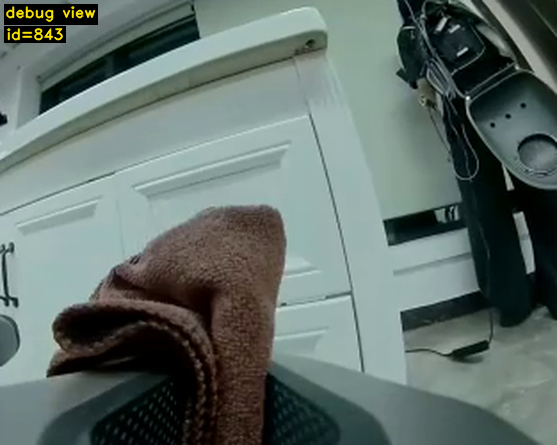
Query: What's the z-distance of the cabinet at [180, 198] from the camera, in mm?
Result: Roughly 343 mm
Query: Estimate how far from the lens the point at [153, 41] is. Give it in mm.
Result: Roughly 1856 mm
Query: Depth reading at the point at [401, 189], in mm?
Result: Roughly 1532 mm
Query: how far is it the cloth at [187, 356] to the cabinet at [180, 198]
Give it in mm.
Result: Roughly 299 mm
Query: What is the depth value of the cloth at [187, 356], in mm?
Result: Roughly 73 mm
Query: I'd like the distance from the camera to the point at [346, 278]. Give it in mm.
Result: Roughly 313 mm
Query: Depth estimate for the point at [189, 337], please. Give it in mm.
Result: Roughly 73 mm
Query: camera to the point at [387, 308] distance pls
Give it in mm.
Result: Roughly 306 mm
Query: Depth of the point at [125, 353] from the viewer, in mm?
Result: Roughly 72 mm
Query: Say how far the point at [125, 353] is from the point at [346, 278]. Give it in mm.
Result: Roughly 274 mm
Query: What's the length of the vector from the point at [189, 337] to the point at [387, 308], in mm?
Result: Roughly 287 mm
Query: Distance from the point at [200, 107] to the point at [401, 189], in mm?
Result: Roughly 1443 mm
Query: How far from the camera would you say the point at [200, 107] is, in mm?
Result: Roughly 349 mm
